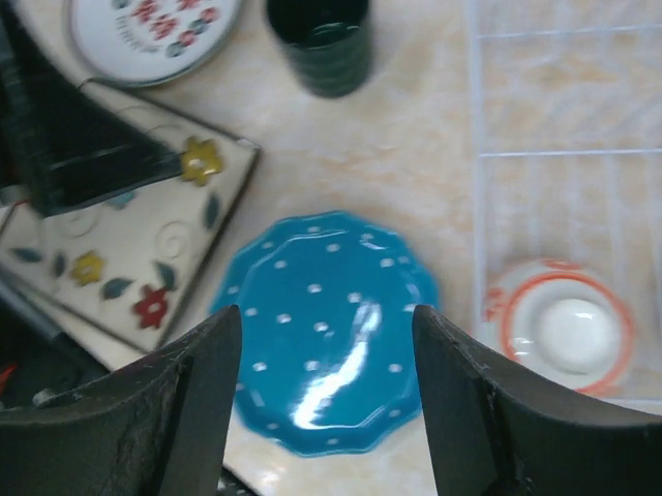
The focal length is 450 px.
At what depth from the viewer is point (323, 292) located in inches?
15.11

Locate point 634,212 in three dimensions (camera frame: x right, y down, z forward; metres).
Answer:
(0.250, -0.029, 0.360)

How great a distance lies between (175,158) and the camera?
26.5 centimetres

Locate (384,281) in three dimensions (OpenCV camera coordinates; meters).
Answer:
(0.045, 0.028, 0.376)

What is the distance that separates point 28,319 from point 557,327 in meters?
0.466

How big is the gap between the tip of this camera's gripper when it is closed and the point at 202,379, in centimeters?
5.6

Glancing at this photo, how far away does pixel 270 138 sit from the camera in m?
0.430

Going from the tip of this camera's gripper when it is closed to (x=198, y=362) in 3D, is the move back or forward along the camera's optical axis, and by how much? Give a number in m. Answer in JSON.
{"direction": "back", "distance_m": 0.050}

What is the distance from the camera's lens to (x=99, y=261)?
1.396 ft

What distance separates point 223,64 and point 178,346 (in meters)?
0.415

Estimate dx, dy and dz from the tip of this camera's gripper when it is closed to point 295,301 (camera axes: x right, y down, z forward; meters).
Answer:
(-0.030, 0.024, 0.237)

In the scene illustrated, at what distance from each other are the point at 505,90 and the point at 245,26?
0.870 ft

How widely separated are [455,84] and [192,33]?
27.1 cm

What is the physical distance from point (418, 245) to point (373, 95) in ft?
0.489

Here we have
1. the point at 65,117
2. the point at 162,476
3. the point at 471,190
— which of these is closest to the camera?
the point at 162,476

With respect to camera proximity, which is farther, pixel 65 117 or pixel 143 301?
pixel 143 301

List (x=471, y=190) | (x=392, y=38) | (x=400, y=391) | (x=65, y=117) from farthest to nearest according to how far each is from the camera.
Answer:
1. (x=392, y=38)
2. (x=471, y=190)
3. (x=400, y=391)
4. (x=65, y=117)

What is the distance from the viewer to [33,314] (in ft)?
1.439

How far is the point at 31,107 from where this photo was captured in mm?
205

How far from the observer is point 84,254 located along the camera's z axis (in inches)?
16.90

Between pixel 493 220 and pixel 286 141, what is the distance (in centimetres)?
20.4

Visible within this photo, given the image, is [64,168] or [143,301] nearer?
[64,168]

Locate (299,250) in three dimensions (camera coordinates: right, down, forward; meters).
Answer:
(-0.027, 0.002, 0.393)

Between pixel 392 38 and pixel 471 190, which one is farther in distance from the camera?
pixel 392 38

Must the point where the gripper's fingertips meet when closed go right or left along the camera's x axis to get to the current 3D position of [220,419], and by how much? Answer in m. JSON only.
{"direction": "left", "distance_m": 0.028}

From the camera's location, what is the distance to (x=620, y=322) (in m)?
0.279

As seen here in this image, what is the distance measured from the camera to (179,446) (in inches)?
3.46
